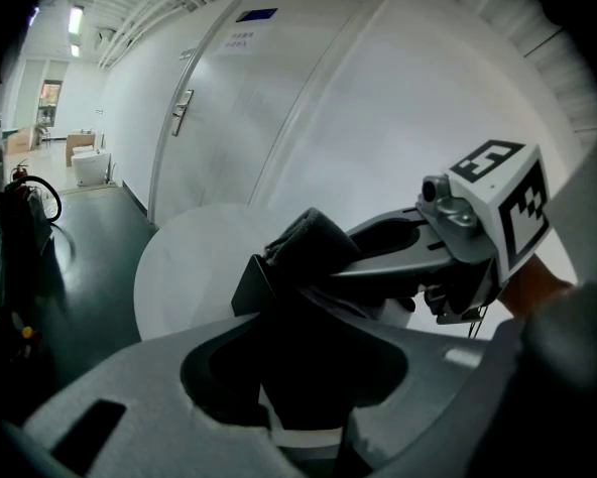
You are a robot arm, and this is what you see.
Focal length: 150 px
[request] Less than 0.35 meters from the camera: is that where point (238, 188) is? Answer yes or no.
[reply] no
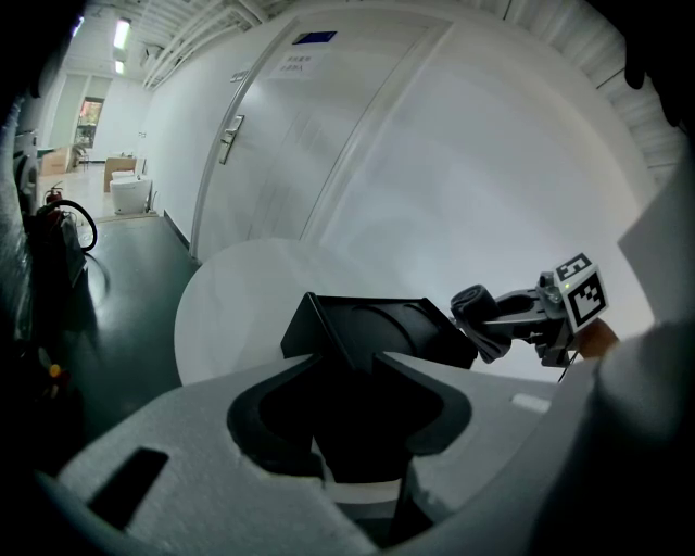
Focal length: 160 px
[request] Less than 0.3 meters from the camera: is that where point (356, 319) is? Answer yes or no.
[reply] yes
